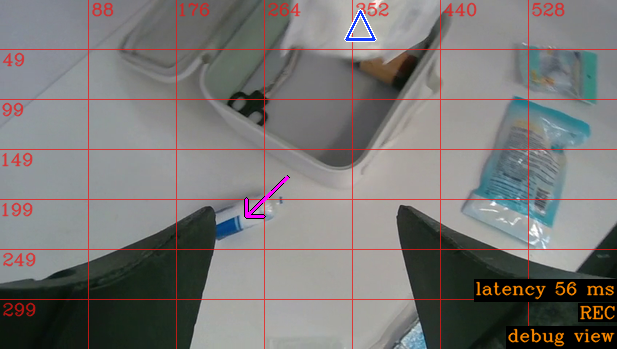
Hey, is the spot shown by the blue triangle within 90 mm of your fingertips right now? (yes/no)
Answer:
No.
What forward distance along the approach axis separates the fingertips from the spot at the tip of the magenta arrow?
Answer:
Approx. 122 mm.
